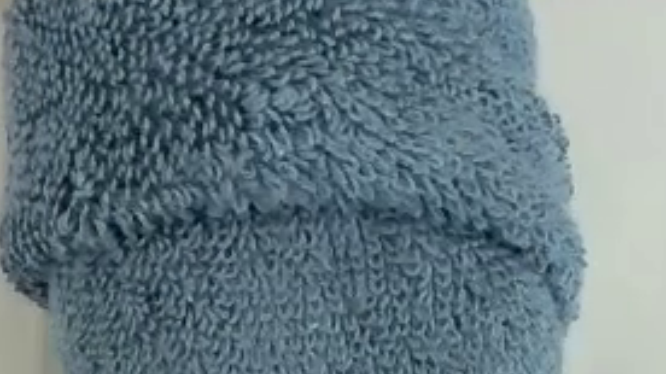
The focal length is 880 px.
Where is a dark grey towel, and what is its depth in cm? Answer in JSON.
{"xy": [288, 230], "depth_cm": 8.4}
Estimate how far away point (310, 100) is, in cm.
8.3
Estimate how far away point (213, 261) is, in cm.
8.4
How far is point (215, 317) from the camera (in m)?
0.085
